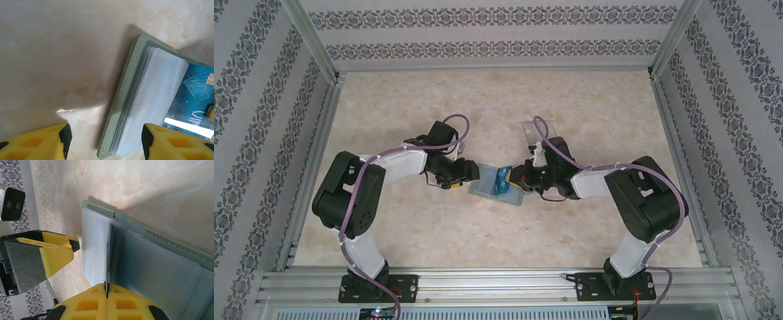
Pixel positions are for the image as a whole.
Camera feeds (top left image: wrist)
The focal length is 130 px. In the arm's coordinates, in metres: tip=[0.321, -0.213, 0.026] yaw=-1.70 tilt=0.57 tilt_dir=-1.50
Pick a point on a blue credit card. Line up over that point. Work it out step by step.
Blue credit card: at (195, 96)
Where the gripper would land: (97, 119)
Error right in the picture ≈ 0.092 m
Error up in the picture ≈ 0.008 m
Picture right, in the arm's axes = (cos(yaw), sin(yaw)) = (cos(-1.70), sin(-1.70)) = (-0.129, -0.992)
Picture up, in the arm's axes = (-sin(yaw), cos(yaw)) = (0.992, -0.129)
Move = error right * picture right + error up * picture up = 0.092 * (-0.129, -0.992) + 0.008 * (0.992, -0.129) = (-0.004, -0.092) m
New position = tip + move = (0.321, -0.213) + (-0.004, -0.092) = (0.317, -0.305) m
Length of the move = sqrt((-0.004)^2 + (-0.092)^2) = 0.092 m
Already lined up (within 0.02 m)? 0.092 >= 0.02, so no
